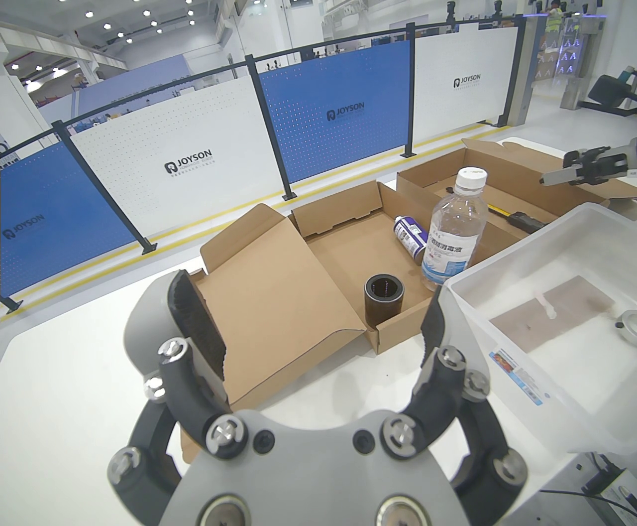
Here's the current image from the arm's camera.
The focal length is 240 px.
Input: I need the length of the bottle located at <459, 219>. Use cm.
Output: 17.4
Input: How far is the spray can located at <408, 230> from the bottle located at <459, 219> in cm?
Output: 14.5
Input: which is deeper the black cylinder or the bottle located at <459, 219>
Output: black cylinder
